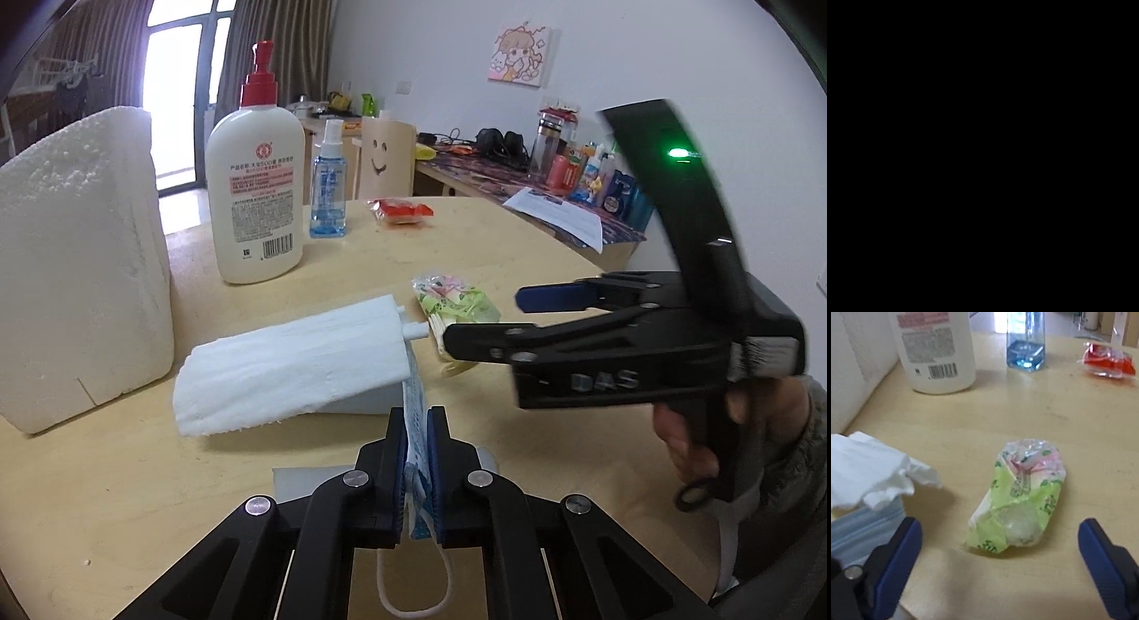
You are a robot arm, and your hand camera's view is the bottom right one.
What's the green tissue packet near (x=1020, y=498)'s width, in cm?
4.1 cm wide.
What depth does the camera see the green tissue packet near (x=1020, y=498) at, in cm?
14.1 cm or so.
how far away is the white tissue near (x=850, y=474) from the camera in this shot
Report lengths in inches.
About 4.9 in.
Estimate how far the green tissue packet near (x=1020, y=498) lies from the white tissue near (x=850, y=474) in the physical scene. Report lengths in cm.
~9.8 cm
